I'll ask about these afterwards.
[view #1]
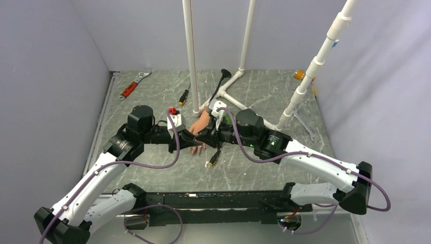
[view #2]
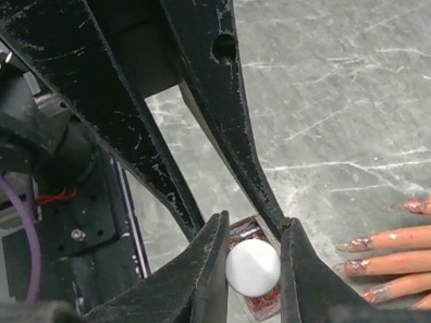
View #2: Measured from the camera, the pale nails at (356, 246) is 387mm away.
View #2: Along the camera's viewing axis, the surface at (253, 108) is 516mm out.
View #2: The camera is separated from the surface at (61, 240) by 480mm.
